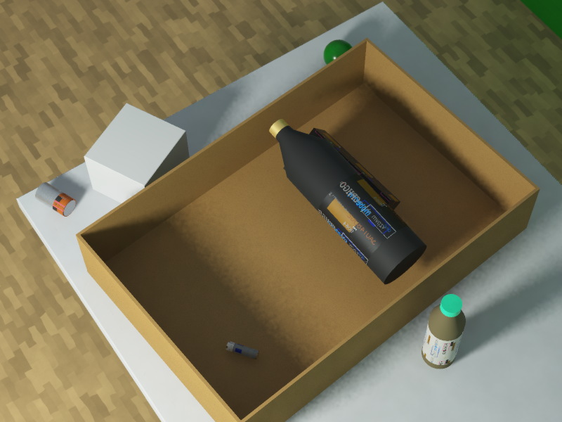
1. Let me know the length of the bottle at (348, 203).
About 0.32m
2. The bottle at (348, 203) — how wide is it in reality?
About 0.09m
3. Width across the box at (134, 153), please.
About 0.16m
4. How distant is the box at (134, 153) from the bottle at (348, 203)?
About 0.36m
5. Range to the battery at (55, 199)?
About 1.86m
